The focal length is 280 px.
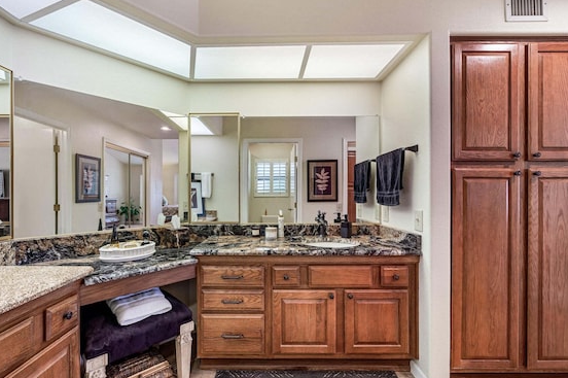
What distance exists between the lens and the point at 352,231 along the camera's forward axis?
2.60m

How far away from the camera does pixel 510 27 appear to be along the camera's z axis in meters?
1.93

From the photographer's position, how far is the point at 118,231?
211cm

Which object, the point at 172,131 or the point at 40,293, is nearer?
the point at 40,293

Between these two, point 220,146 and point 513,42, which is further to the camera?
point 220,146

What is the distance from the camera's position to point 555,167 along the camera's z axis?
195cm

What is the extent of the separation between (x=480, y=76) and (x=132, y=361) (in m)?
2.98

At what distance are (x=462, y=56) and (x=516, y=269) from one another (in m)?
1.46

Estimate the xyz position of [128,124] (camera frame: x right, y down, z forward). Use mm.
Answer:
(-1302, -539, 2221)

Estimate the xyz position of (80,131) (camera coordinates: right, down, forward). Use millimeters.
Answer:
(-1515, -429, 1963)

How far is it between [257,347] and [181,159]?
5.55 ft

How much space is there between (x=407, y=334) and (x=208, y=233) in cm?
178

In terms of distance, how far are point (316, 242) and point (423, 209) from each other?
2.77 feet

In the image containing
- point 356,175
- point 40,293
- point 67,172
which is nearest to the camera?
point 40,293

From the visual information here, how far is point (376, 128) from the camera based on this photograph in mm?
2629

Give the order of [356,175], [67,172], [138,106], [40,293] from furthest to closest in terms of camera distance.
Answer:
[356,175], [138,106], [67,172], [40,293]

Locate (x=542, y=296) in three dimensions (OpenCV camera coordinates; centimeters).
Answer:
(170, 71, 192)

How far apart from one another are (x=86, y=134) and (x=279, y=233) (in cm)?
174

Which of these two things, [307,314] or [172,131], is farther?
[172,131]

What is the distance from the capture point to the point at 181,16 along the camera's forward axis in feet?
5.99

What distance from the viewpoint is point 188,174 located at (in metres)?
2.51

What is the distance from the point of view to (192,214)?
2.52 metres

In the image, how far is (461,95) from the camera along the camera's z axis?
1910mm
